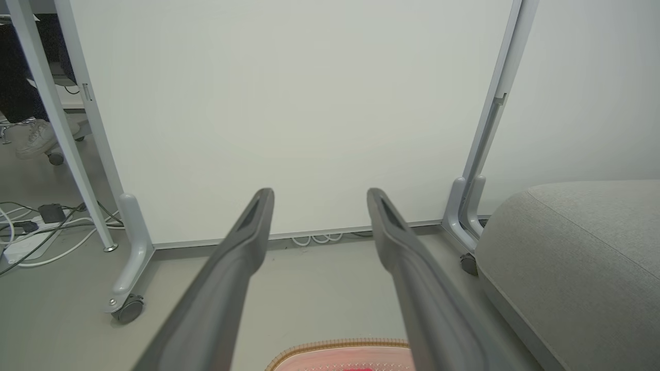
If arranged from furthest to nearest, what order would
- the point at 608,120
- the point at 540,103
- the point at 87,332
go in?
the point at 608,120 → the point at 540,103 → the point at 87,332

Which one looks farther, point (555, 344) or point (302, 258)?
point (302, 258)

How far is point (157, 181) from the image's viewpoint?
62.0 cm

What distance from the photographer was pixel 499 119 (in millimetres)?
730

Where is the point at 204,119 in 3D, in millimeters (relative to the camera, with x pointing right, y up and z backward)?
(-286, 135, -577)

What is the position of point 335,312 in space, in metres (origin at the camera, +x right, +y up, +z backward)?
(0.017, -0.336, -0.626)

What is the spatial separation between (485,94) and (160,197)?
2.995 feet

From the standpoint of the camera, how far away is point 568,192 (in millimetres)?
499

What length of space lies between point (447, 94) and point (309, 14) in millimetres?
402

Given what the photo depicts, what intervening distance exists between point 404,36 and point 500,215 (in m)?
0.474

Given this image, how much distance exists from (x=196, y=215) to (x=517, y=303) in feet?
2.597

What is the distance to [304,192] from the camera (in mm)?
715

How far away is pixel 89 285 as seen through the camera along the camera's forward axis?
0.651 meters

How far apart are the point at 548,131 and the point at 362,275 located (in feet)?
2.460

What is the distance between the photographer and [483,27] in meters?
0.602

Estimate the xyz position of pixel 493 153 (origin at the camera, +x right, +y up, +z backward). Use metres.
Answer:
(0.523, 0.077, -0.790)

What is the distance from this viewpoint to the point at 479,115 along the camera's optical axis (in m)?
0.710

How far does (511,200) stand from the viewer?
56.7 cm

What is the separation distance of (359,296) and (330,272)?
0.111 meters

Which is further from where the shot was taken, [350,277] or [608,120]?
[608,120]

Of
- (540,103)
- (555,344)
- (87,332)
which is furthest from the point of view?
(540,103)

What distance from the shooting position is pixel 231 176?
652mm

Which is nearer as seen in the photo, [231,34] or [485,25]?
[231,34]
